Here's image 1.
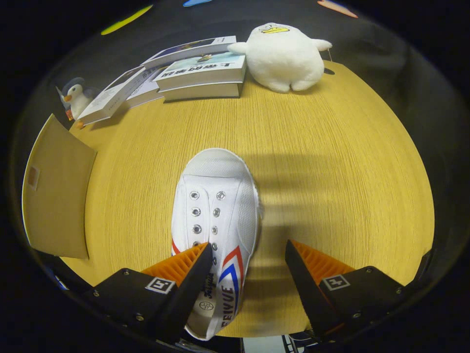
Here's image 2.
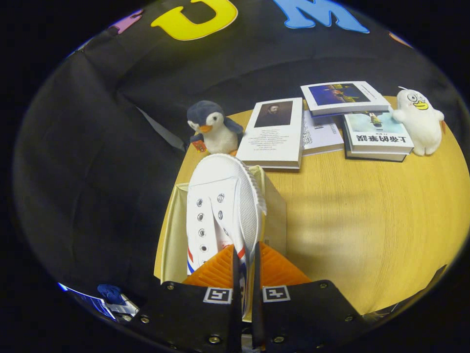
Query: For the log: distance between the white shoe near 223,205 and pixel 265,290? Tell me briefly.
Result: Roughly 93 millimeters.
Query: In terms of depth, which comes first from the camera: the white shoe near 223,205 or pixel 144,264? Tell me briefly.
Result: The white shoe near 223,205, I think.
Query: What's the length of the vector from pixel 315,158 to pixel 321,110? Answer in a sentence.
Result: It's about 149 millimeters.
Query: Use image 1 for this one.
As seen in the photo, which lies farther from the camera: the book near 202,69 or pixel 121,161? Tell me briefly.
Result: Looks like pixel 121,161.
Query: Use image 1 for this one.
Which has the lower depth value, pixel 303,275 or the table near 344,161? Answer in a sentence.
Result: It looks like pixel 303,275 is nearer.
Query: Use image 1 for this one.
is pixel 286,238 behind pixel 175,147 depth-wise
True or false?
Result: false
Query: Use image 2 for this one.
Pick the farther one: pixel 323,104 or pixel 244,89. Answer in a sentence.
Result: Pixel 244,89 lies farther out.
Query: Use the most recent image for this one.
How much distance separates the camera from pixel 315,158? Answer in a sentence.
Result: Its depth is about 385 millimeters.
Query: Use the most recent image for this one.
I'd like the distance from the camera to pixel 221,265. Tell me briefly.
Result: Somewhere near 101 millimeters.
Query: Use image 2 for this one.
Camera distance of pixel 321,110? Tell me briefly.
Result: 338 millimeters or so.
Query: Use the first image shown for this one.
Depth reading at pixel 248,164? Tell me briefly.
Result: 207 millimeters or so.
